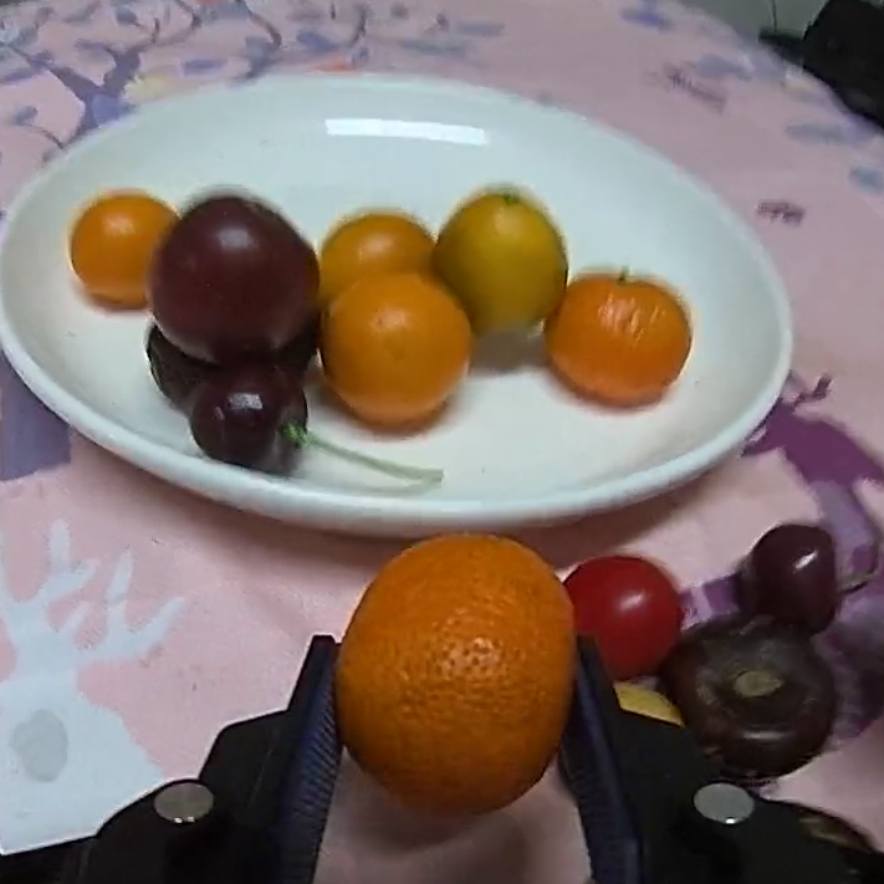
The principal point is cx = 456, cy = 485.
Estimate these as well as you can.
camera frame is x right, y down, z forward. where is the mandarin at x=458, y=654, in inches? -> [0.0, 0.9, 3.9]
